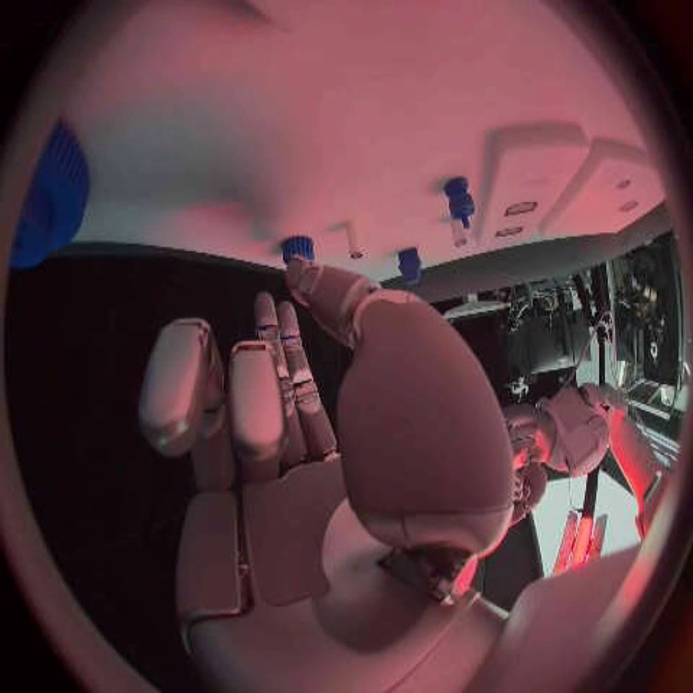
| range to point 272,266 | 15 cm |
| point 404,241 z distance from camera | 15 cm |
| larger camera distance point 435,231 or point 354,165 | point 435,231 |
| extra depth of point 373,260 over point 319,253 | 4 cm |
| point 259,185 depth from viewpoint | 7 cm |
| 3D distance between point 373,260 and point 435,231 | 7 cm |
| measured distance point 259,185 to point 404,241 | 12 cm |
